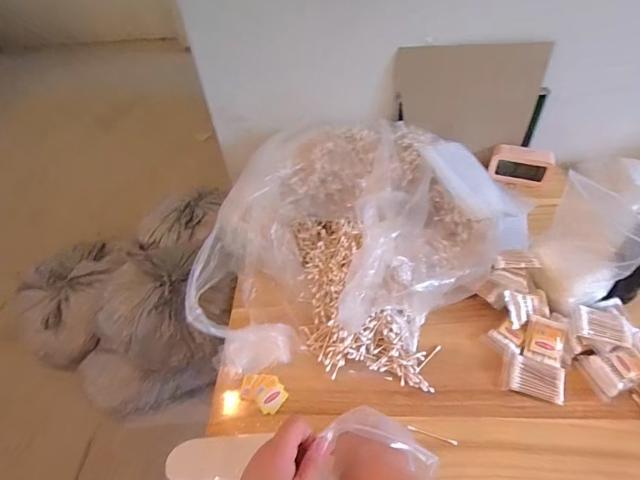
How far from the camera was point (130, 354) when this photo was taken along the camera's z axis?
102.7 cm

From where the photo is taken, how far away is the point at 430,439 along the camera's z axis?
54.4cm

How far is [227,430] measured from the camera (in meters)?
0.598

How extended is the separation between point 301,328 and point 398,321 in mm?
167

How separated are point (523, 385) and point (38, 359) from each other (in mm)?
1361

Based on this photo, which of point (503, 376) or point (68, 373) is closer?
point (503, 376)

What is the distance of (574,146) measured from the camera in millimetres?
1928

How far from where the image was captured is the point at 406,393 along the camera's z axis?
593 millimetres

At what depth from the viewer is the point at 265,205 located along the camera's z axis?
69.7 cm

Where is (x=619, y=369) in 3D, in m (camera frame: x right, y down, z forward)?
(0.456, 0.197, 0.555)

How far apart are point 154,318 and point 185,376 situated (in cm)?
23.8

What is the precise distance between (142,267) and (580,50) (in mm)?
2166

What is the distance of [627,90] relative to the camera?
1.707m

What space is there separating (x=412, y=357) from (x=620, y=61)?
193.4 cm

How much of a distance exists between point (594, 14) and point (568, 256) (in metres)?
1.732

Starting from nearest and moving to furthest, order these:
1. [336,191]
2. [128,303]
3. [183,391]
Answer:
[336,191], [128,303], [183,391]

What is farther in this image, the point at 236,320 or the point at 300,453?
the point at 236,320

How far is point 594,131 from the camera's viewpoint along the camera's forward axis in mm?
1892

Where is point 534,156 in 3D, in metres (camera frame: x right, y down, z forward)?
(0.490, -0.190, 0.838)

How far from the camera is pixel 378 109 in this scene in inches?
33.60

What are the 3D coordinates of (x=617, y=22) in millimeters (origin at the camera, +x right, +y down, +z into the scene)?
(1340, -979, 1641)

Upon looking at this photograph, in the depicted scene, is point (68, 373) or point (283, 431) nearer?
point (283, 431)

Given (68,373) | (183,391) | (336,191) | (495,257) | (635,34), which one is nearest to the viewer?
(495,257)
